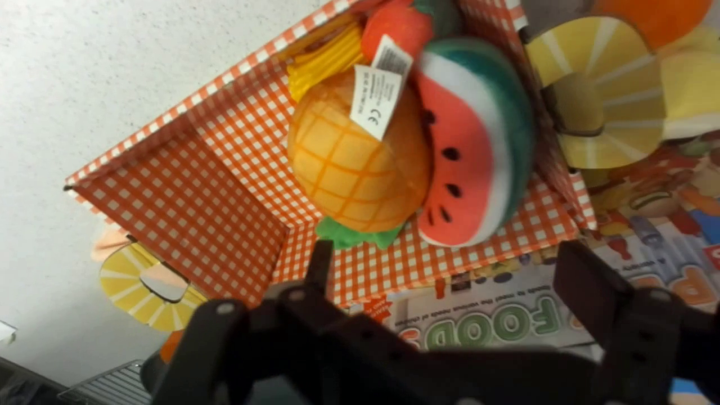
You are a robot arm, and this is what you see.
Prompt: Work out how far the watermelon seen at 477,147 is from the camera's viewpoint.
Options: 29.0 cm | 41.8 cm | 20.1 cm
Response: 20.1 cm

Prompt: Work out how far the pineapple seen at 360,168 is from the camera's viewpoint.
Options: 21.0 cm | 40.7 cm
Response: 21.0 cm

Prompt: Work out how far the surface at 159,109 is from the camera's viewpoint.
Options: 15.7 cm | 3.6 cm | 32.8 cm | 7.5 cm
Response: 32.8 cm

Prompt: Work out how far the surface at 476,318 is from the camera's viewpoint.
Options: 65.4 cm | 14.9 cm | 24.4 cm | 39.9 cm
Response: 24.4 cm

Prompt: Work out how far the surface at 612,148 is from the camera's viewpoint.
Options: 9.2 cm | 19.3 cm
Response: 19.3 cm

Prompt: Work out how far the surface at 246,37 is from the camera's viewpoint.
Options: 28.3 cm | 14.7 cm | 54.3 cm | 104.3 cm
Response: 28.3 cm

